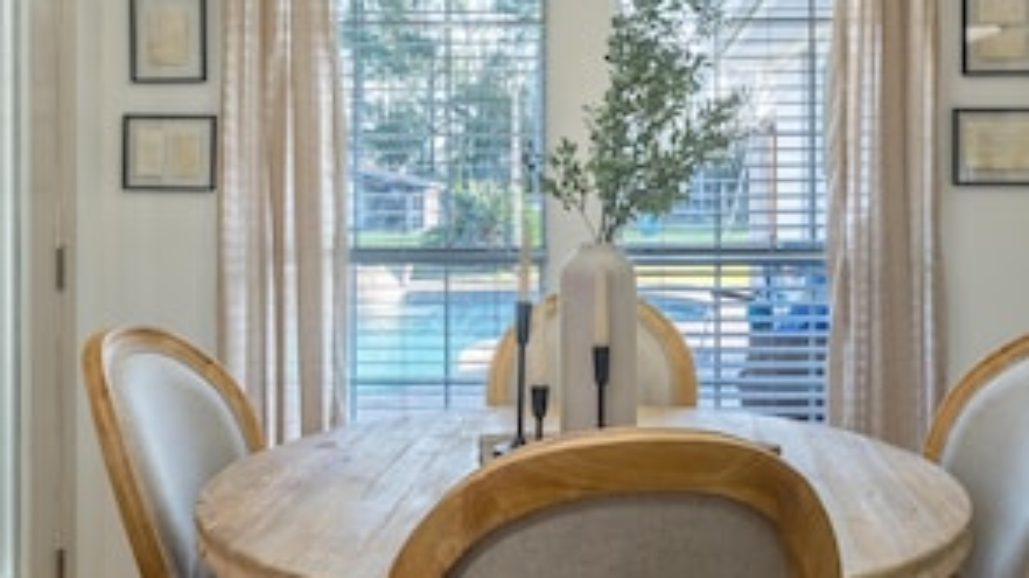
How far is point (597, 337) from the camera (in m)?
1.766
